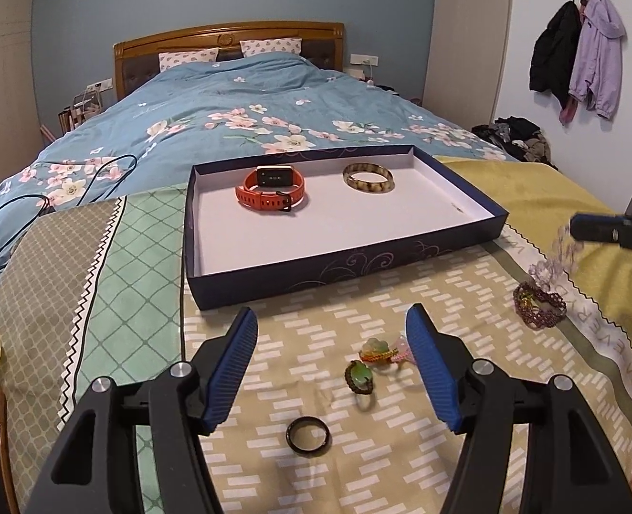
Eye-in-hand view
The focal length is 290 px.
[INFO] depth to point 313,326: 0.19 meters
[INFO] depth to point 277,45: 1.62 meters
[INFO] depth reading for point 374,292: 0.21 meters
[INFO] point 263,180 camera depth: 0.32 meters
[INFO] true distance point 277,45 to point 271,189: 1.89 meters
